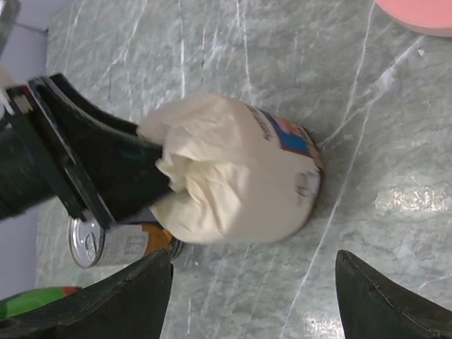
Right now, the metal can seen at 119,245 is 28 cm from the gripper tips.
